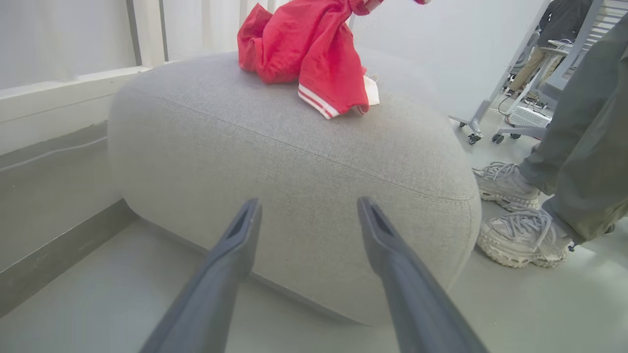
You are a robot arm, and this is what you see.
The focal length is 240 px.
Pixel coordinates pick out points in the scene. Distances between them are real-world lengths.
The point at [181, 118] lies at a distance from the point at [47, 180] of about 42 cm.
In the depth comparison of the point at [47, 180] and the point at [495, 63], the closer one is the point at [47, 180].
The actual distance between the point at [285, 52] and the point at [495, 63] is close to 136 cm.
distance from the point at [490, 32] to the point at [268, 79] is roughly 134 cm
